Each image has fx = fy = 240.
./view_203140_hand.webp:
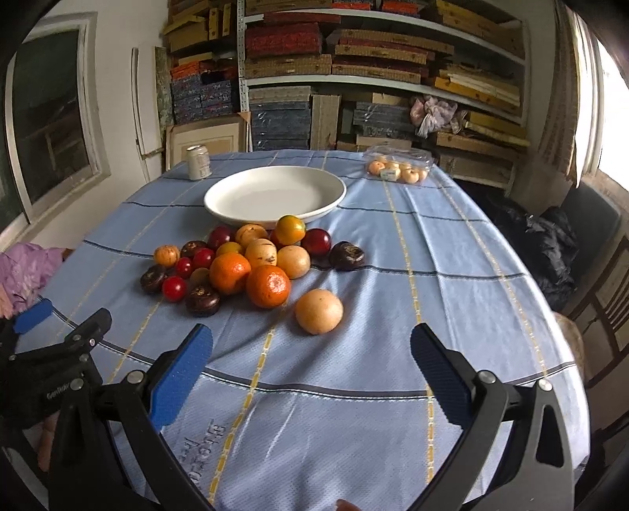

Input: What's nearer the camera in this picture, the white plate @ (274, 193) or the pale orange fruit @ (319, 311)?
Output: The pale orange fruit.
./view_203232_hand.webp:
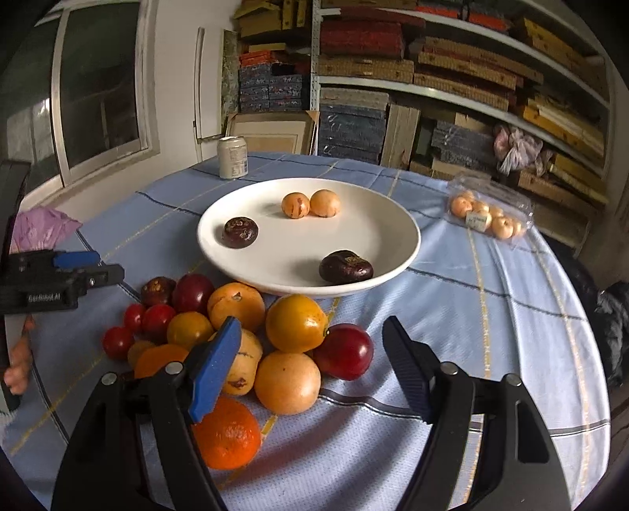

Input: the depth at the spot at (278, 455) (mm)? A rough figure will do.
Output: ~109 millimetres.
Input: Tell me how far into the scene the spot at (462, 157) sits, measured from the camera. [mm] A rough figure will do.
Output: ~996 millimetres.
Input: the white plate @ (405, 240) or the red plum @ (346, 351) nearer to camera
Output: The red plum.
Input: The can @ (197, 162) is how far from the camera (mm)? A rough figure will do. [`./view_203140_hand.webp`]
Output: ~540 millimetres.
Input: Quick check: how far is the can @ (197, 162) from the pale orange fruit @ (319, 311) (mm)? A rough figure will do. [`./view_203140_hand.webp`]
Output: ~530 millimetres.
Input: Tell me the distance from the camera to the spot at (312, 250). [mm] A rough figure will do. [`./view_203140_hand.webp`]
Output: ~300 millimetres.
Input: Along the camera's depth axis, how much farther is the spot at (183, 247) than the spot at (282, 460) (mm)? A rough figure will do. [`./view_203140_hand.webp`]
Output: ~179 millimetres.
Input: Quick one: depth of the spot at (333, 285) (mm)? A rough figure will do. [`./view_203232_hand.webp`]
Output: ~220 millimetres.
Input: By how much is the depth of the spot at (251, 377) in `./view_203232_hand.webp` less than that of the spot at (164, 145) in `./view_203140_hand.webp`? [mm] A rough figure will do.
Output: 1265 millimetres.
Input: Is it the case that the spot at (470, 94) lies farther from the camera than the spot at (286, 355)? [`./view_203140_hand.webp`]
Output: Yep.
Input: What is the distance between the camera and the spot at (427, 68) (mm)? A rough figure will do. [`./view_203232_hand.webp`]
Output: ~846 millimetres.
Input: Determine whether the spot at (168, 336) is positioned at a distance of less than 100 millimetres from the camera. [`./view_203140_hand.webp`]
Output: Nope.
